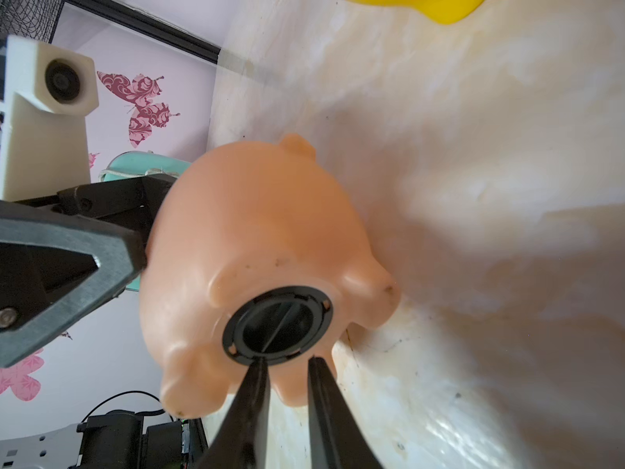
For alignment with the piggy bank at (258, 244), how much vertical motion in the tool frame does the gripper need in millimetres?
46 mm up
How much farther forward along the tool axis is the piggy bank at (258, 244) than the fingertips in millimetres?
8 mm
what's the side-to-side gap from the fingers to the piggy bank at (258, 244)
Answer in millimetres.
9 mm left
